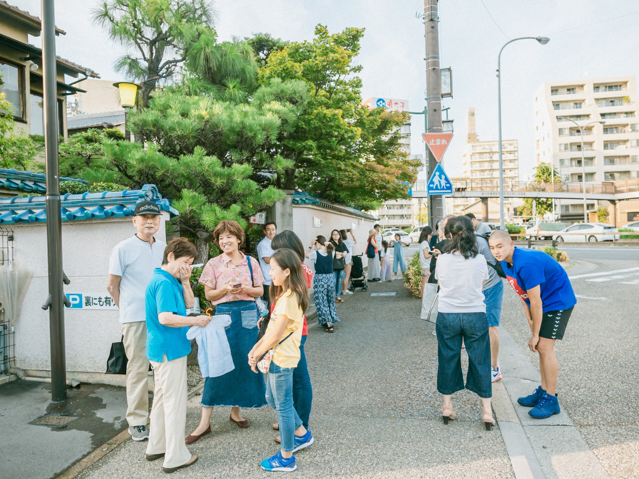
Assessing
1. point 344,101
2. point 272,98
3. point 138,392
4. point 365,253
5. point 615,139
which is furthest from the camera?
point 615,139

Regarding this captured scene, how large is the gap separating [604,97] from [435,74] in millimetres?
66550

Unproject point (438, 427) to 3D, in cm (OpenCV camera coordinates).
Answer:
(97, 153, 344)

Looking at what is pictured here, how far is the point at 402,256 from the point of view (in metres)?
14.4

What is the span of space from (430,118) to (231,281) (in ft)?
18.2

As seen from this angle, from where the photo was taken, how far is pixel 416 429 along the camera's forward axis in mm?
3421

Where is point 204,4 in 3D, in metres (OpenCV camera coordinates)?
(-2.66, -5.44, 9.98)

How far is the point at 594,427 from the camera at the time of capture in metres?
3.31

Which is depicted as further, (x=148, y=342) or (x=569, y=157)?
(x=569, y=157)

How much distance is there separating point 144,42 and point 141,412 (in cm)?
843

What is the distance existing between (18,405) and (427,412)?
12.6ft

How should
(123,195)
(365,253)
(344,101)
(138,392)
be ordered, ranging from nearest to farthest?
1. (138,392)
2. (123,195)
3. (344,101)
4. (365,253)

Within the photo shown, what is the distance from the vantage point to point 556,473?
2773 millimetres

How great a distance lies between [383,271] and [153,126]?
874 centimetres

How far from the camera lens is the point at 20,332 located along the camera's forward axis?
5052 mm

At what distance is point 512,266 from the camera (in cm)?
352

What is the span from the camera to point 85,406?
13.4ft

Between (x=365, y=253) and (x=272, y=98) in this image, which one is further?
(x=365, y=253)

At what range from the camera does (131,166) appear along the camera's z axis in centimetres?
643

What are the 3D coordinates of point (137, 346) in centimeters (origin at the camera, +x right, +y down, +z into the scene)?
(-149, 88, 356)

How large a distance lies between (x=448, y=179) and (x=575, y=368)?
347cm

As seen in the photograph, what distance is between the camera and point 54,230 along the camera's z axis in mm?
4117

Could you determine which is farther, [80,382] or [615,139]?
[615,139]
